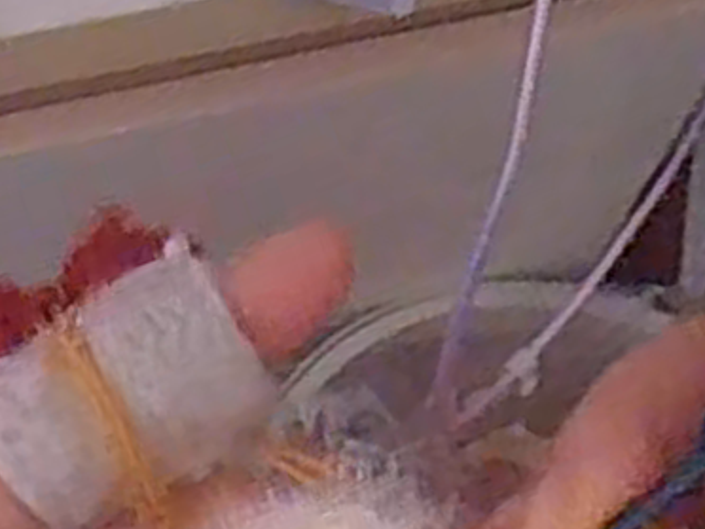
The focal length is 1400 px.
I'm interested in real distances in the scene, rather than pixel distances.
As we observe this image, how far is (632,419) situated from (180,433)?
2.33 inches

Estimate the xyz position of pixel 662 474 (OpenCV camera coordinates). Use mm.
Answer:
(38, 26, 183)

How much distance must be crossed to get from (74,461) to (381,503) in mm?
41

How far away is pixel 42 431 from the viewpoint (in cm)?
18.7

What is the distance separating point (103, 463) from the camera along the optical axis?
0.189m

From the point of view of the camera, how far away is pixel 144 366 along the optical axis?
0.191 metres

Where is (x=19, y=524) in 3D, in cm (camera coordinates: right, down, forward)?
(-4.5, 3.5, 18.8)

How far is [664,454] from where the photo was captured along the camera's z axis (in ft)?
0.606

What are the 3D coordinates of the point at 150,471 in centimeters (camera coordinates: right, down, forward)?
(-2.8, 2.9, 19.3)

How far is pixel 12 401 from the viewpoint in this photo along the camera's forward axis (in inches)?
7.42

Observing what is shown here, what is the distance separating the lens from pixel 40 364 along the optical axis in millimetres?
191

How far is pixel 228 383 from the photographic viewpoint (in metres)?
0.195

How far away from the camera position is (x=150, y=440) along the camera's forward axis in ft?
0.628

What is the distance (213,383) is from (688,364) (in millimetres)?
62

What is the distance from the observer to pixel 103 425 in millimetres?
189
